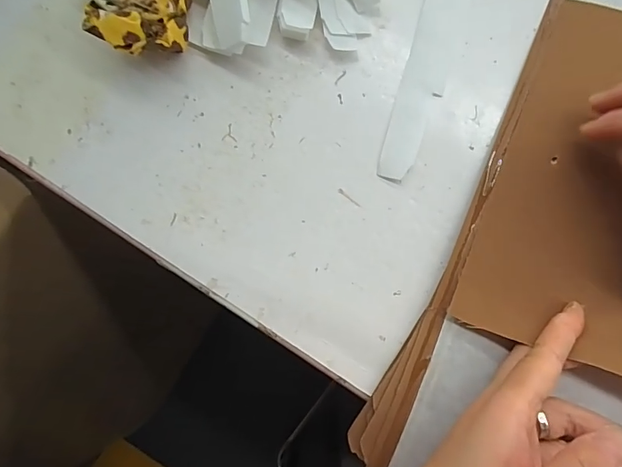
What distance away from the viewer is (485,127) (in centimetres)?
24.4

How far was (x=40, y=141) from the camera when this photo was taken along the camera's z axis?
26.9cm

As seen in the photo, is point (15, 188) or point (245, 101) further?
point (15, 188)

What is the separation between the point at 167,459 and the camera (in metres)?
0.83

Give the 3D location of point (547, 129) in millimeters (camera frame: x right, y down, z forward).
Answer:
(138, -60, 231)

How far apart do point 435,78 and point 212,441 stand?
0.80 metres

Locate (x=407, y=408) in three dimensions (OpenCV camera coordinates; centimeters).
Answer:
(5.2, 9.2, 22.9)

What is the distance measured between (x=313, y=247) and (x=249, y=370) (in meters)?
0.68

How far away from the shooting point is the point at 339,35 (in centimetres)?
25.0

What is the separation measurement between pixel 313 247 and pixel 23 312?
26.4cm

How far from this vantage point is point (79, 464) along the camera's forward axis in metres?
0.74

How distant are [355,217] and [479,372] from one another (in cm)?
10.9

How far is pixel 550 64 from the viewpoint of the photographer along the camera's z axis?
0.24 m

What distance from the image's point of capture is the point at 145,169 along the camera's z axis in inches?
10.30

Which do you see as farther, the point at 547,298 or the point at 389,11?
the point at 389,11

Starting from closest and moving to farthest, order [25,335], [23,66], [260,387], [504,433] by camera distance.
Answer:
[504,433] → [23,66] → [25,335] → [260,387]

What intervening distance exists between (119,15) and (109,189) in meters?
0.10

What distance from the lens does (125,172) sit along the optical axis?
0.26 metres

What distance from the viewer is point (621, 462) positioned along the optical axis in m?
0.16

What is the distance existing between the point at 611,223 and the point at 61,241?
0.38 metres

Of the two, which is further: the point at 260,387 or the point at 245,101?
the point at 260,387

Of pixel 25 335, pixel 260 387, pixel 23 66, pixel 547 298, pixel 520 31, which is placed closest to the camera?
pixel 547 298

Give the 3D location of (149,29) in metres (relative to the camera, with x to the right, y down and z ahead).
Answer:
(-0.086, -0.112, 0.241)
